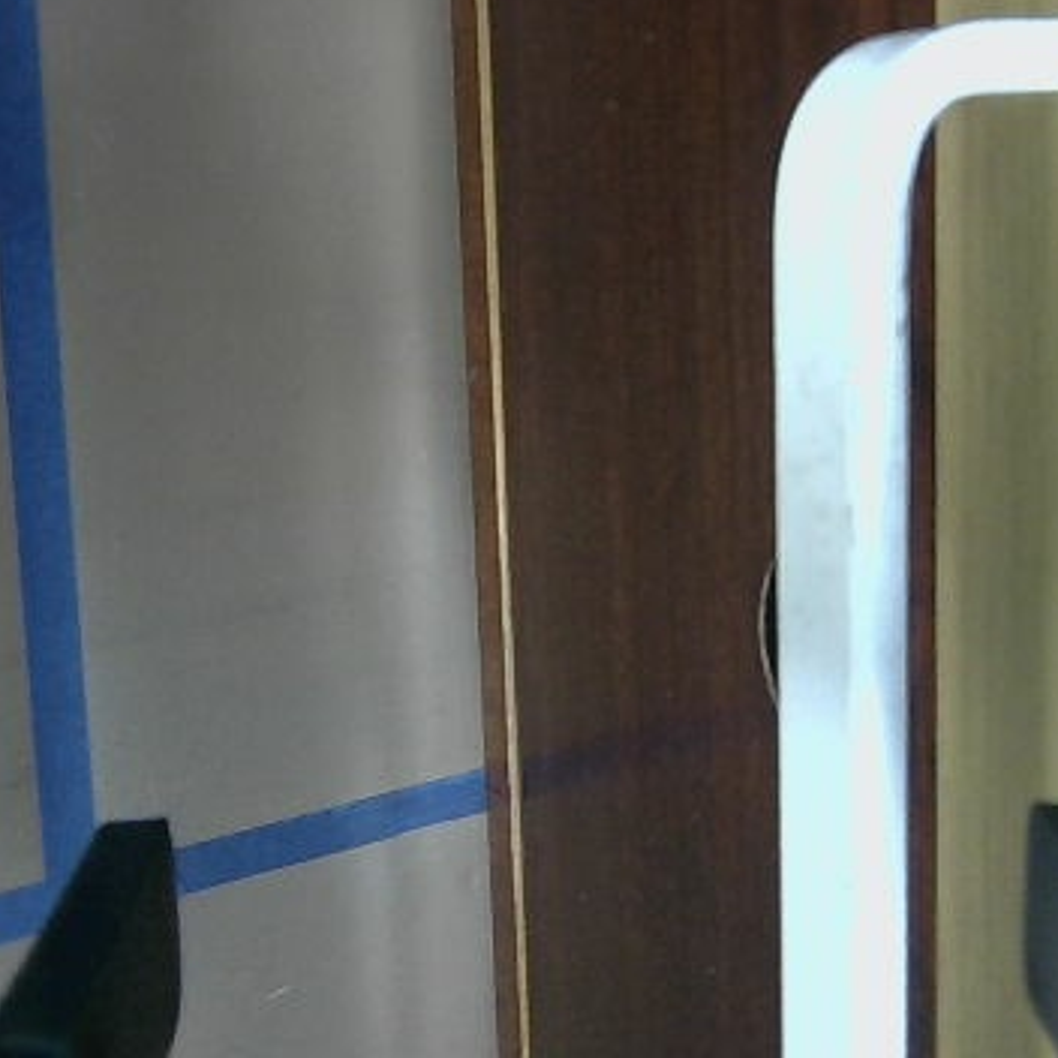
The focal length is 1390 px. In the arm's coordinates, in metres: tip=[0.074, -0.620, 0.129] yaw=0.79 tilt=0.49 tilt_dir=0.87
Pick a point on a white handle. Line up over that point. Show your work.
White handle: at (867, 112)
Spot straight below the gripper: (239, 595)
Offset right in the image ≈ 0.017 m
Offset up in the image ≈ 0.081 m
Image right, in the arm's axes = (cos(yaw), sin(yaw)) = (cos(0.79), sin(0.79)) = (0.704, 0.710)
Image up, in the arm's axes = (-sin(yaw), cos(yaw)) = (-0.710, 0.704)
Move = offset right * image right + offset up * image up = 0.017 * (0.704, 0.710) + 0.081 * (-0.710, 0.704) = (-0.046, 0.069) m
Goal = tip + move = (0.074, -0.620) + (-0.046, 0.069) = (0.028, -0.551) m
Distance to move = sqrt((-0.046)^2 + 0.069^2) = 0.083 m
Lined up already (within 0.02 m)? 0.083 >= 0.02, so no
